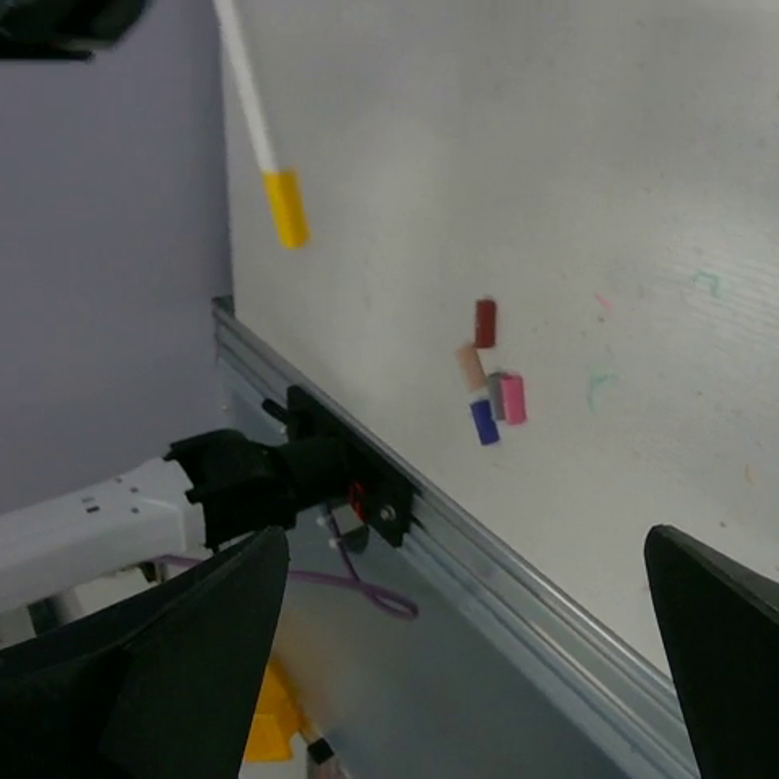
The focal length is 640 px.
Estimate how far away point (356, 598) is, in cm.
67.3
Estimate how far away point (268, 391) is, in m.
0.70
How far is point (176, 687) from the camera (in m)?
0.09
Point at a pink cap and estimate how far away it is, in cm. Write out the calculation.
Position in the image: (512, 382)
Opposite edges: (511, 375), (516, 423)
Span in the image = sqrt((516 - 511)^2 + (423 - 375)^2) = 48 px
Actual span ≈ 3.2 cm
Depth = focal length * actual span / span in the image = 640 * 3.2 / 48 = 42.7 cm
